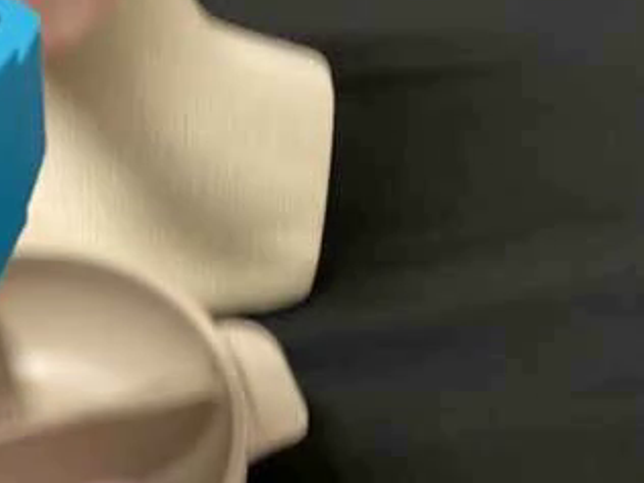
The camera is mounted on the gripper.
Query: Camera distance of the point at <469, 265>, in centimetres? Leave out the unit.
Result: 38.0
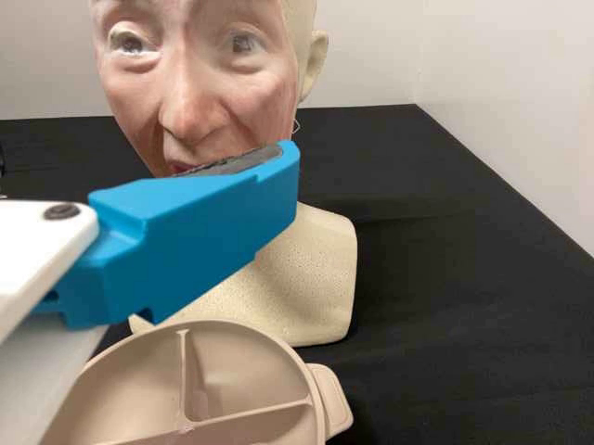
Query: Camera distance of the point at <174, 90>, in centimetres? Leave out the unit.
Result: 20.9
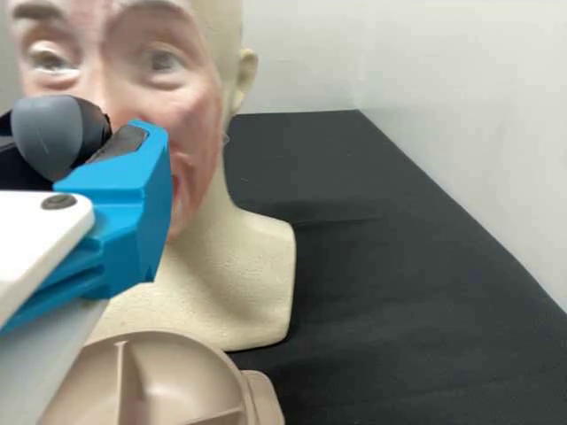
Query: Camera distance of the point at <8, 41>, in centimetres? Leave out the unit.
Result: 77.1
